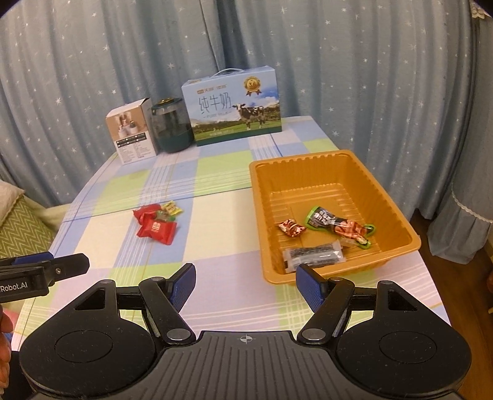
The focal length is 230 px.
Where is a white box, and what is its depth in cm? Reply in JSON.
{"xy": [132, 135], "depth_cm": 64.9}
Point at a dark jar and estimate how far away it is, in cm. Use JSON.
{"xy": [171, 129], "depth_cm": 65.8}
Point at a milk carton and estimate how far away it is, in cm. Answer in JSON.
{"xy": [231, 111], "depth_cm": 63.7}
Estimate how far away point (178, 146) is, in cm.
68.3
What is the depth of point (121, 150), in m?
0.672
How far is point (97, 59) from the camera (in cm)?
61.3
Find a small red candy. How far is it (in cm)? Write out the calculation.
Position in the image: (291, 228)
Edges: (281, 221), (300, 234)
Size in the image = sqrt((300 - 281)**2 + (234 - 221)**2) = 23 px
True size ~ 3.9 cm
Depth = focal length * true size / size in the image = 230 * 3.9 / 23 = 39.0 cm
